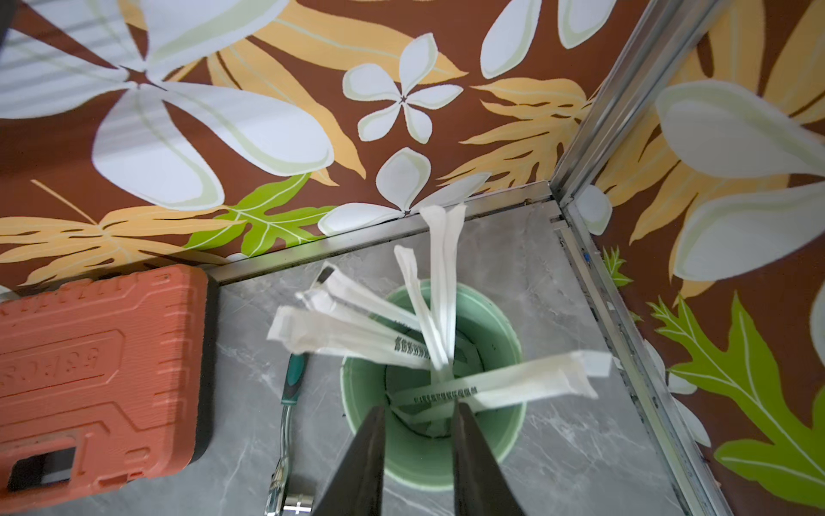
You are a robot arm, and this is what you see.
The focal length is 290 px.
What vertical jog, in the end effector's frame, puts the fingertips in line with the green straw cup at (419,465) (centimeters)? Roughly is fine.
9 down
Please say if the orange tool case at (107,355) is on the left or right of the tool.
left
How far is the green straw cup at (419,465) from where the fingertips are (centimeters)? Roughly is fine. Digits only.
10
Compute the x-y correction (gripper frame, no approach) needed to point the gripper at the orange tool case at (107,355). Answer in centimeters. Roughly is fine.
30 left and 12 down
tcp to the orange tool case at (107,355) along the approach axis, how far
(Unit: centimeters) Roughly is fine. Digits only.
15
